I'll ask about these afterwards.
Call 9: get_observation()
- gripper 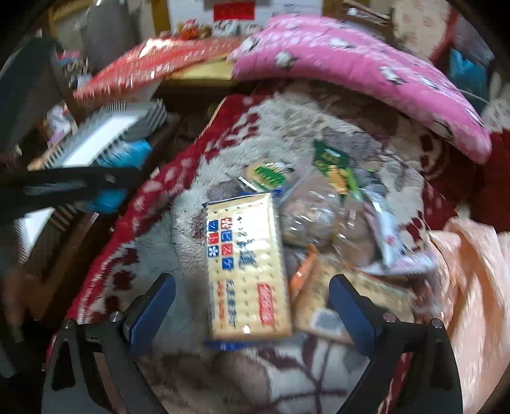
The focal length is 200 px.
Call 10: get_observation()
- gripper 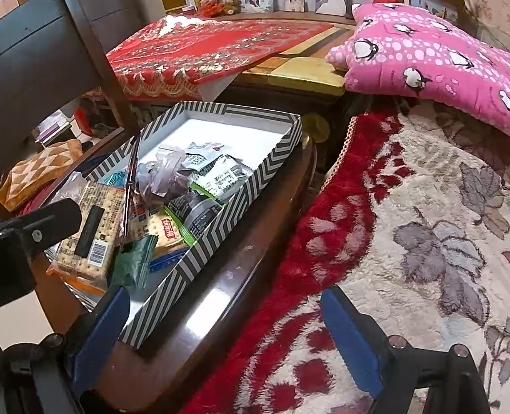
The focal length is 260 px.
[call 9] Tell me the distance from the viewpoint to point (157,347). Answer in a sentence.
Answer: The depth is 12.4 centimeters.
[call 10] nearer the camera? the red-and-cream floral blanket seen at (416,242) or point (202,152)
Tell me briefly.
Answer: The red-and-cream floral blanket seen at (416,242).
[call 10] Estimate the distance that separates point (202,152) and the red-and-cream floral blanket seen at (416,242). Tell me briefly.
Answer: Somewhere around 26.8 centimeters.
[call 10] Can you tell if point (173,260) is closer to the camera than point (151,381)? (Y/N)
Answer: N
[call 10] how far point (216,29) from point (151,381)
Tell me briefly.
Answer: Straight line: 136.4 centimeters.
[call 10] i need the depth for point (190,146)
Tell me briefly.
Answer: Roughly 35.0 centimeters from the viewpoint.
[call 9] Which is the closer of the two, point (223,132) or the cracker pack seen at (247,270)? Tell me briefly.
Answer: Should be the cracker pack seen at (247,270).
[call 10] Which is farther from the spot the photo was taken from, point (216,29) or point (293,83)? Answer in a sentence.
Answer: Point (216,29) lies farther out.
